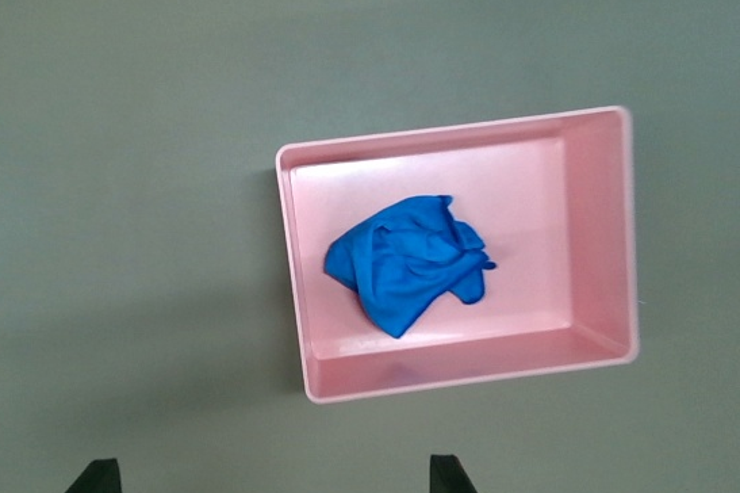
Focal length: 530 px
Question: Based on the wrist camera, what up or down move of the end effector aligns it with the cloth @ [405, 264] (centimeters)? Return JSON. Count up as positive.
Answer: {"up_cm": 2.6}

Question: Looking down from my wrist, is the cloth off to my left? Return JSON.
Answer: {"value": false}

